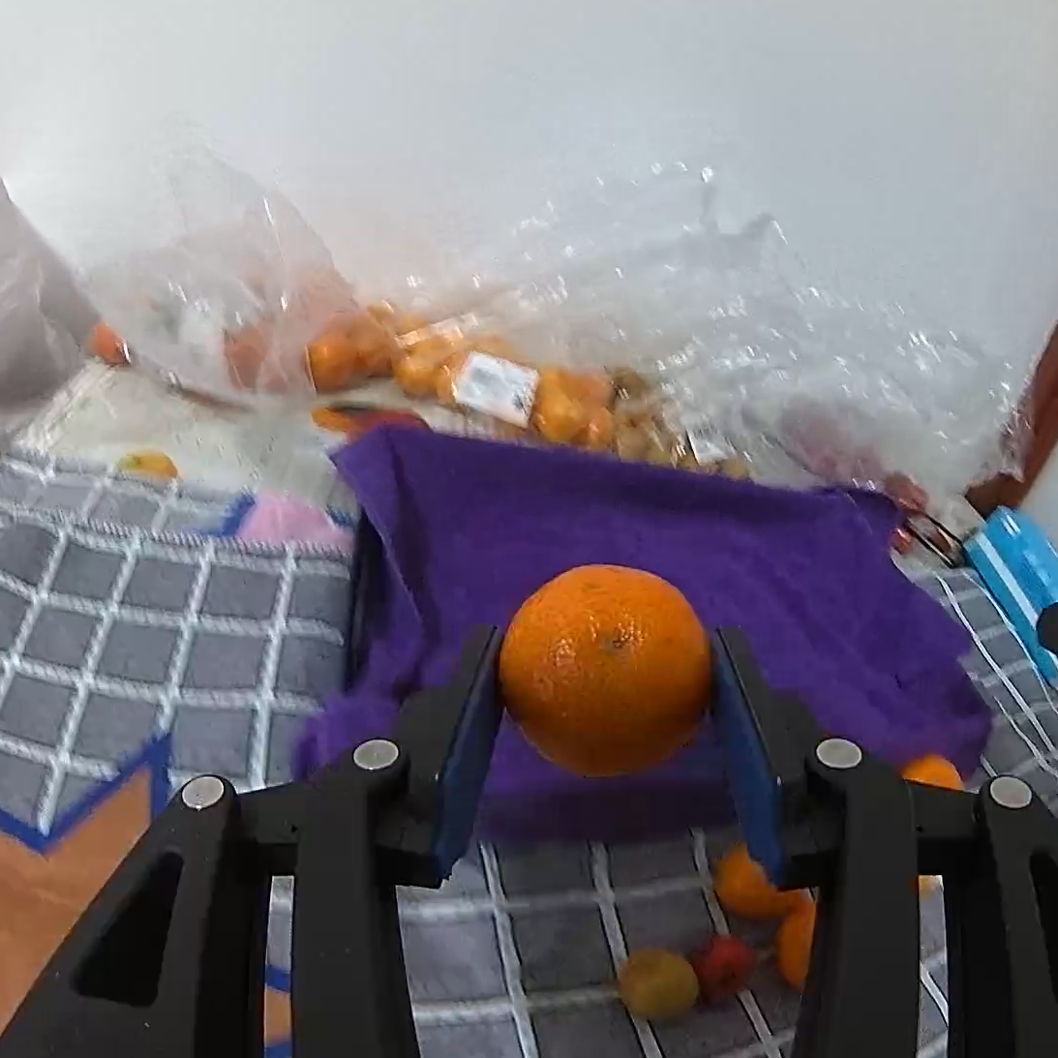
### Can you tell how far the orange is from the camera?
3.9 inches.

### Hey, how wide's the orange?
1.5 inches.

